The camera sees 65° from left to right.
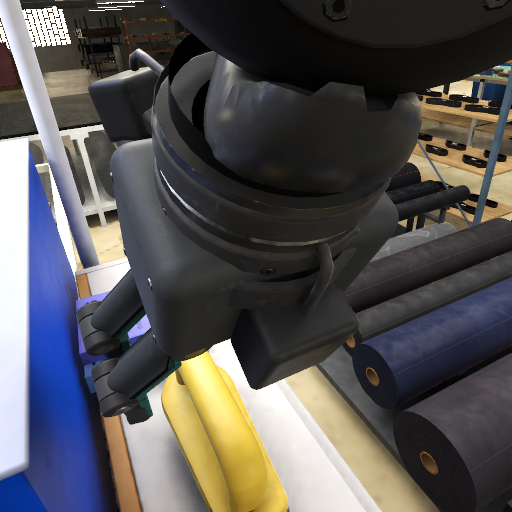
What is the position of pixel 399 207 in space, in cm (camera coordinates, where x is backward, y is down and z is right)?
(-226.4, -27.6, 81.6)

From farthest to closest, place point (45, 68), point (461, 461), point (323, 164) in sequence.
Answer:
point (45, 68)
point (461, 461)
point (323, 164)

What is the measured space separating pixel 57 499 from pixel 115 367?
0.242ft

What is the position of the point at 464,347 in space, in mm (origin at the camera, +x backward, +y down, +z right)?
(-1502, 345, 786)

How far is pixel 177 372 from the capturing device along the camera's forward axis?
0.333 meters

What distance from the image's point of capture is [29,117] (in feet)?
11.835

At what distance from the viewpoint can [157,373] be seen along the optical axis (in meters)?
0.161

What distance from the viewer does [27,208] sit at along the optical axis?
35.1cm

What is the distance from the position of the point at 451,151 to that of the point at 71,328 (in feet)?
10.728

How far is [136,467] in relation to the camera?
320 millimetres

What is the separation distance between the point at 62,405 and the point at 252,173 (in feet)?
0.846

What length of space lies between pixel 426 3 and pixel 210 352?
41.3 centimetres

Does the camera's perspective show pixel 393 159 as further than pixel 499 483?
No

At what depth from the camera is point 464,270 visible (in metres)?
1.993

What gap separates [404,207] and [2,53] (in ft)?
47.613

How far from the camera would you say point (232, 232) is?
94 millimetres

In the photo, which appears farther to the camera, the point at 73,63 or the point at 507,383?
the point at 73,63

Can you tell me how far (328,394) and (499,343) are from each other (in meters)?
0.774

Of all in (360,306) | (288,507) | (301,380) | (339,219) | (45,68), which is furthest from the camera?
(45,68)

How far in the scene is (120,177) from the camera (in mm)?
114

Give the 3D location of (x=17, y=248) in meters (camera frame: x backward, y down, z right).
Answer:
(-0.286, -0.005, -0.172)

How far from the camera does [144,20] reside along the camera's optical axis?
33.137ft

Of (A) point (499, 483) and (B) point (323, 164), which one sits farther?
(A) point (499, 483)
